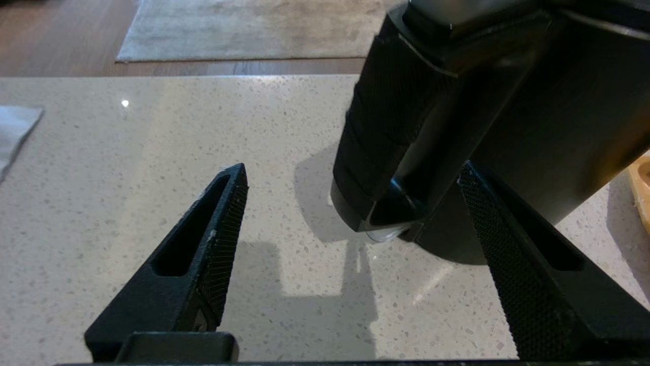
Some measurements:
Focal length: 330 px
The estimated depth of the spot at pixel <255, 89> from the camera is 13 inches.
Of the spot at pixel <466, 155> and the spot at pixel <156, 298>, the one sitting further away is the spot at pixel <466, 155>.
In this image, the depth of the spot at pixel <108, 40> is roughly 66 inches.
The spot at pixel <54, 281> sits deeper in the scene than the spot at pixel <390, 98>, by 5 inches.
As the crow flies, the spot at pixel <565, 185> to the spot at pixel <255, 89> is 11 inches.
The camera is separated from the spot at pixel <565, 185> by 7 inches.
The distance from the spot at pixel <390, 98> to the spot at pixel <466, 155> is 3 inches.
